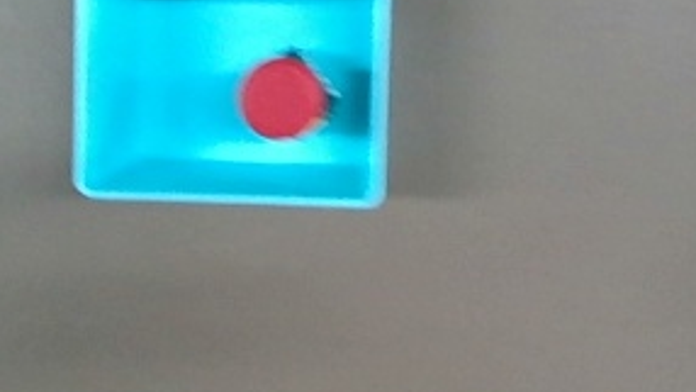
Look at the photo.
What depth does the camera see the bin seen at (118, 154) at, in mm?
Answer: 480 millimetres
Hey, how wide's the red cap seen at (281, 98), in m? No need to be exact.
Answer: 0.04 metres
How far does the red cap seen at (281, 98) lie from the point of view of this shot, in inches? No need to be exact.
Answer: 17 inches
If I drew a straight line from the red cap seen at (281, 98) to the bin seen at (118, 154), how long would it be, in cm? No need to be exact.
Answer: 10 centimetres
